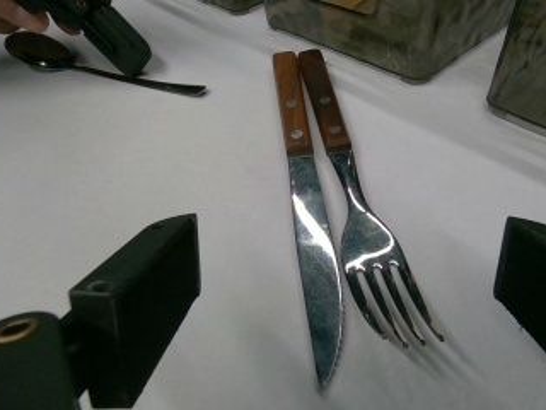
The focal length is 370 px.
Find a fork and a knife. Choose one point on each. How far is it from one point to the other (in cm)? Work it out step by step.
Fork: at (372, 251), depth ~ 14.5 cm
Knife: at (314, 243), depth ~ 15.1 cm
Difference in the image plane ~ 2.3 cm
Depth difference = 15.1 - 14.5 = 0.6 cm
Total distance = sqrt(difference in the image plane**2 + depth difference**2) = sqrt(2.3**2 + 0.6**2) = 2.4 cm
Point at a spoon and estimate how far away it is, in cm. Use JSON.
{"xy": [33, 46], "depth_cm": 28.6}
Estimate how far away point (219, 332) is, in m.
0.131
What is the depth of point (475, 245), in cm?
14.3
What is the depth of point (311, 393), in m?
0.114
